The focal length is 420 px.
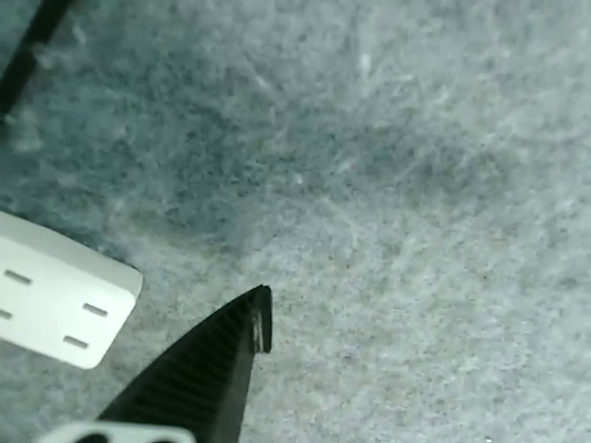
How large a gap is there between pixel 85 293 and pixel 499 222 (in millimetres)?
125

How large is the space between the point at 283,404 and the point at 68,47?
5.35 inches

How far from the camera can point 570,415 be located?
161 millimetres

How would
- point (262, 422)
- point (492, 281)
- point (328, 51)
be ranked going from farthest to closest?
point (262, 422) → point (492, 281) → point (328, 51)

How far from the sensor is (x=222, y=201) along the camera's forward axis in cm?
12.7

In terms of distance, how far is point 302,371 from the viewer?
0.151 m

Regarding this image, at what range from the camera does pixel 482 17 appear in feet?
0.364

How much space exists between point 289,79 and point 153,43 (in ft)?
0.123

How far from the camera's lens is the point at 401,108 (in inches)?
4.68

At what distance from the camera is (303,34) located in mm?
112

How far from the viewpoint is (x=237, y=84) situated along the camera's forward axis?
0.116 metres

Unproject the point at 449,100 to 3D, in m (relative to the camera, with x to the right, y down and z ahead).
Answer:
(0.041, -0.035, 0.118)

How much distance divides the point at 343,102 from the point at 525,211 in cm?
6.7

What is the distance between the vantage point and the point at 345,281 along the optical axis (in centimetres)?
13.8

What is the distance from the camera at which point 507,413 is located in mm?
160

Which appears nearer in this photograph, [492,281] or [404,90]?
[404,90]

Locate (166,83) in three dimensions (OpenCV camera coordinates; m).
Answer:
(-0.038, -0.038, 0.116)

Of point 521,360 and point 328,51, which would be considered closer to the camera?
point 328,51

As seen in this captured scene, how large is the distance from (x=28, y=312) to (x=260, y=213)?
7.0 centimetres

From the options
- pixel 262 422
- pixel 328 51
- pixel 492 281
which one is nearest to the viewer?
pixel 328 51

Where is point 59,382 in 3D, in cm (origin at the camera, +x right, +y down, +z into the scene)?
(-9.0, 5.9, 15.3)

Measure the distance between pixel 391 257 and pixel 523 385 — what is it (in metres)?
0.075

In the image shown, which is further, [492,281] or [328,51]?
[492,281]
